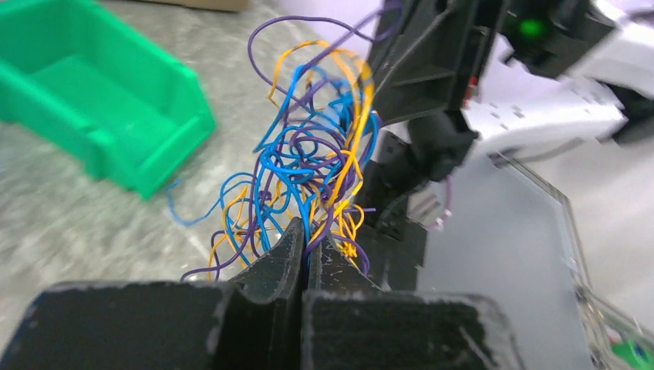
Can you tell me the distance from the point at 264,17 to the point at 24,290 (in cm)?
51.3

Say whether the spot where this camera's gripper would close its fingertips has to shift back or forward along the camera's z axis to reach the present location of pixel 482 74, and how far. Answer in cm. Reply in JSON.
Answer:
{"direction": "forward", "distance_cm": 6.1}

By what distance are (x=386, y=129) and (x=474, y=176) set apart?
223 mm

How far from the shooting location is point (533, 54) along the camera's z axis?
27.4 centimetres

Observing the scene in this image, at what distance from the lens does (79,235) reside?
0.932 feet

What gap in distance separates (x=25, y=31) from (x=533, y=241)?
2.683ft

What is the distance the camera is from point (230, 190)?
1.213ft

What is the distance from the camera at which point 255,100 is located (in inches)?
18.46

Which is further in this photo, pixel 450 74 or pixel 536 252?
pixel 536 252

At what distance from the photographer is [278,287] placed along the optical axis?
0.076m

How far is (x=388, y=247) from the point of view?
1.488 ft

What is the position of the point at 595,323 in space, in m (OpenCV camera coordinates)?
(0.511, 0.259, 0.626)

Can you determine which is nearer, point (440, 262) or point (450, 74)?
point (450, 74)

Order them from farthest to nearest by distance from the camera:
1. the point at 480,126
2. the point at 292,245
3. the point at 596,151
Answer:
the point at 596,151 → the point at 480,126 → the point at 292,245

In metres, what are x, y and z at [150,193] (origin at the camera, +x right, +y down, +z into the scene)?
(-0.160, 0.005, 0.301)

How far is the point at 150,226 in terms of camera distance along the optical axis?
31.7cm

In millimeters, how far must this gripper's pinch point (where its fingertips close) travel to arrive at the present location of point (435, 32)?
135

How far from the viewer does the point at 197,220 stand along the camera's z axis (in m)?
0.343

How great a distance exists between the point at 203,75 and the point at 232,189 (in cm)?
17.8

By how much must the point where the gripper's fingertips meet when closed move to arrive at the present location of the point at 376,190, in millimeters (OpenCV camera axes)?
(79, -12, 333)

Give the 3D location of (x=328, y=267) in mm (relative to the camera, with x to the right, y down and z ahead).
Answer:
(1, 22, 90)

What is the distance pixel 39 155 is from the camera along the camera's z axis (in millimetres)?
299

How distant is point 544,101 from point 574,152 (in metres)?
0.545

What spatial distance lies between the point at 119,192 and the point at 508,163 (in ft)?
2.546

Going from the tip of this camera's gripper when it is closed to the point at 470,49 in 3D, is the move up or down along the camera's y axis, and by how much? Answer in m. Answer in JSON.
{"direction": "up", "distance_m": 0.100}

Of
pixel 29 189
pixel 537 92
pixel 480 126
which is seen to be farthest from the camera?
pixel 537 92

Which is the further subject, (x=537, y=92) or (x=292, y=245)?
(x=537, y=92)
